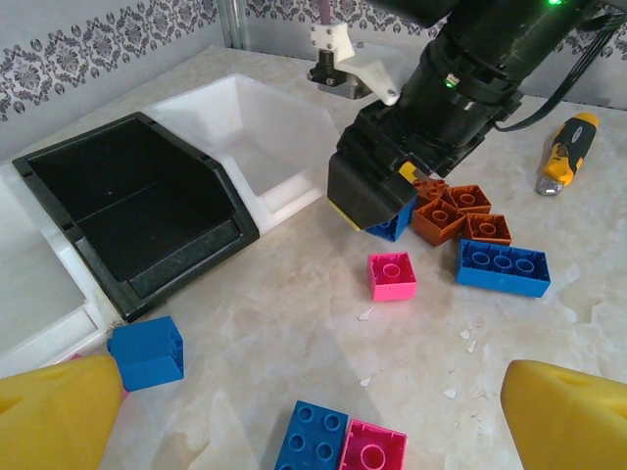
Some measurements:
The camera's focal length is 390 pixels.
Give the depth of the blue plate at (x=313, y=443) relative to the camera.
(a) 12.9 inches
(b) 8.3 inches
b
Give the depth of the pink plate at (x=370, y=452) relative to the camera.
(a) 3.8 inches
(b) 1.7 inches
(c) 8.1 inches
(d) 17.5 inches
c
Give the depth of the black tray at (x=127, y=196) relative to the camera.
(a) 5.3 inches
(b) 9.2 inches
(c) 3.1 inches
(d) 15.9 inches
d
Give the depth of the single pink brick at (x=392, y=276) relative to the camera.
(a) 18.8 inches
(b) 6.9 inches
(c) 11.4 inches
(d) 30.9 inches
c
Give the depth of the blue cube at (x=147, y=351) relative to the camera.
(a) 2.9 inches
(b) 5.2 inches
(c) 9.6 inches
c
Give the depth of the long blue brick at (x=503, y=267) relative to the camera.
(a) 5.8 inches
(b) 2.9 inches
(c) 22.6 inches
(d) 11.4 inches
d
